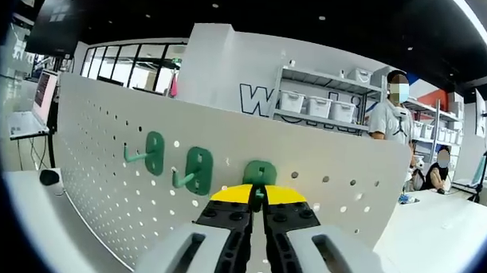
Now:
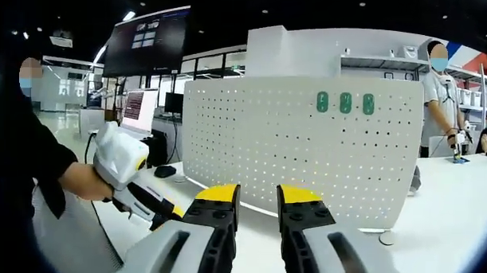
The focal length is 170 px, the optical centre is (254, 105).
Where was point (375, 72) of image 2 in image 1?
[319, 90]
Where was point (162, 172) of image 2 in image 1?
[47, 178]
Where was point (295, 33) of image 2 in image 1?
[241, 35]
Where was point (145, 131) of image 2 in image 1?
[42, 123]
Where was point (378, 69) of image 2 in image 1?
[322, 87]
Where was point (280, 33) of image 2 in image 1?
[227, 32]
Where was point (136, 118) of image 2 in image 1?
[40, 104]
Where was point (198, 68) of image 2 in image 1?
[140, 55]
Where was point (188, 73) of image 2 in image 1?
[130, 58]
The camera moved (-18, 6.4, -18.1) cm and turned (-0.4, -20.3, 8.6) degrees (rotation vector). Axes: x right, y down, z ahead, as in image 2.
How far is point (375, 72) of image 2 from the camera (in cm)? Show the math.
In image 1: (319, 90)
Lens distortion: too large to triangulate
Depth by eye ≈ 217.4 cm
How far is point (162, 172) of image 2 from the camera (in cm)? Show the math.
In image 1: (47, 178)
Lens distortion: too large to triangulate
Depth by eye ≈ 55.3 cm
